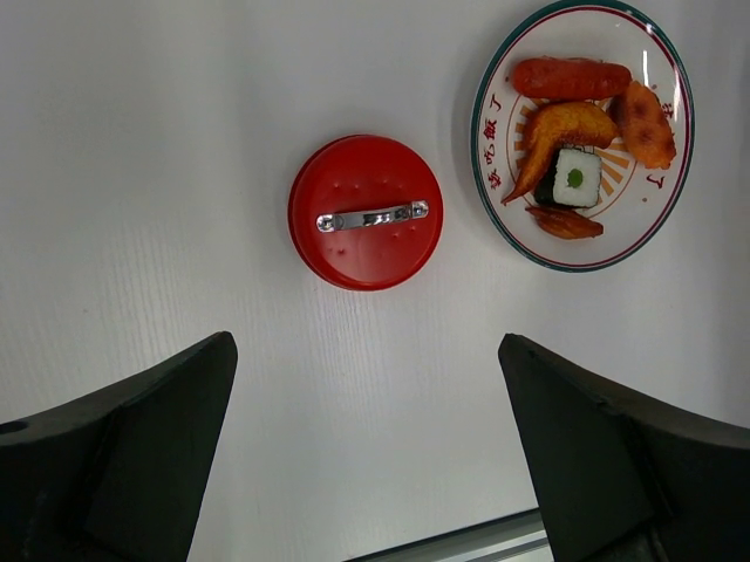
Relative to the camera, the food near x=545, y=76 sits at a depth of thirty-one centimetres.
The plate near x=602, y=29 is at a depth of thirty-four centimetres.
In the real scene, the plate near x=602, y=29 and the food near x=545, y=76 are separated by seven centimetres, point to point.
